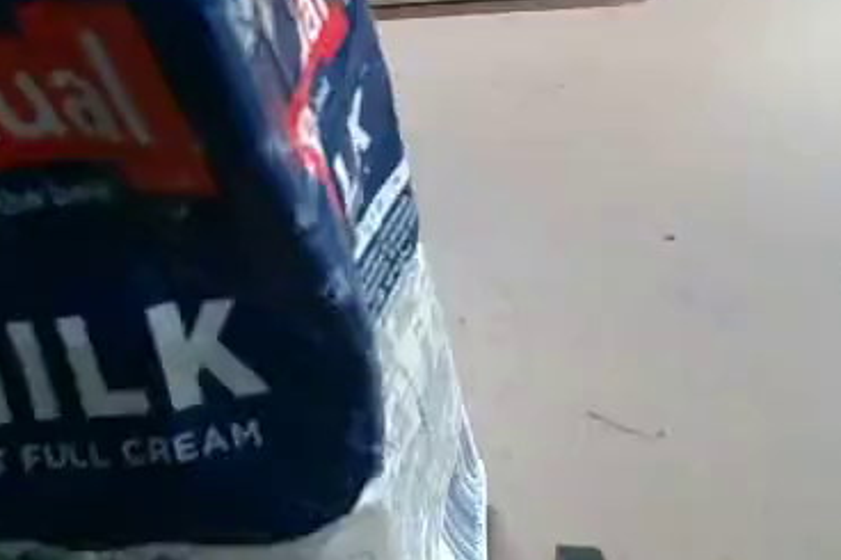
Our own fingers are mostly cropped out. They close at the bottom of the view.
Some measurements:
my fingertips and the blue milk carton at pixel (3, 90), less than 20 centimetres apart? yep
